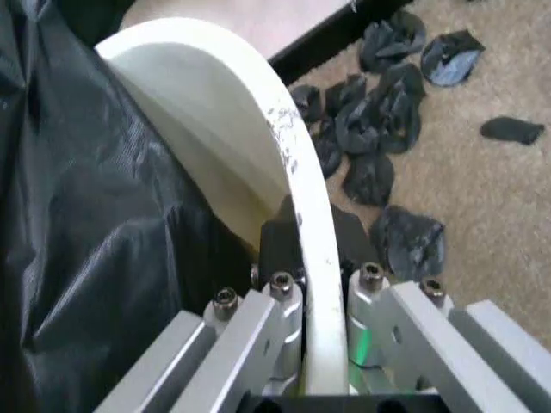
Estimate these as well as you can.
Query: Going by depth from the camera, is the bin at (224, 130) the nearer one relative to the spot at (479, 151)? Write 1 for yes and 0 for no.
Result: 1
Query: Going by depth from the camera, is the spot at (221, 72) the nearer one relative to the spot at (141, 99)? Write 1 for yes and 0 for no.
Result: 1
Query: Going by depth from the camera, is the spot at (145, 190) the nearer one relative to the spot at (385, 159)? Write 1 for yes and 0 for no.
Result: 1
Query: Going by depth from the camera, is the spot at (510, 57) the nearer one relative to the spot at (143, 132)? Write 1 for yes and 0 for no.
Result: 0
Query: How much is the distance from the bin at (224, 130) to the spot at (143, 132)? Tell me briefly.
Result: Roughly 4.6 cm in a straight line.
